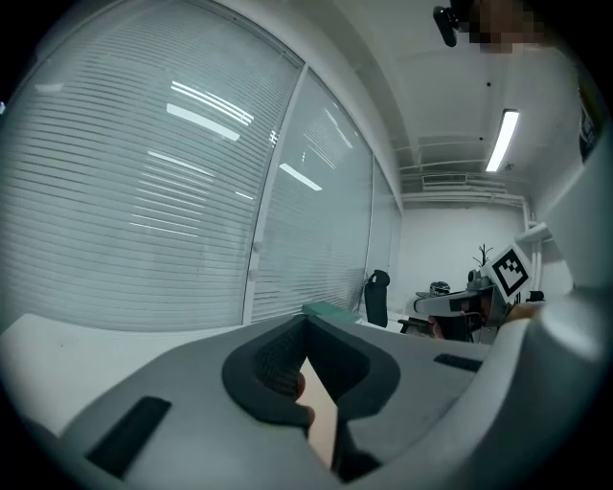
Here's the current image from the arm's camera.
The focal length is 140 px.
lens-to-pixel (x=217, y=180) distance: 387 mm
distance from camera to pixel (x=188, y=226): 338 mm
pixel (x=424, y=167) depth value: 2320 mm
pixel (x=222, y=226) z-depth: 413 mm
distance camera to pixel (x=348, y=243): 999 mm
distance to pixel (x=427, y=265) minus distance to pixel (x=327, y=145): 1721 mm
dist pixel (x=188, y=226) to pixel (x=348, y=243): 913 mm
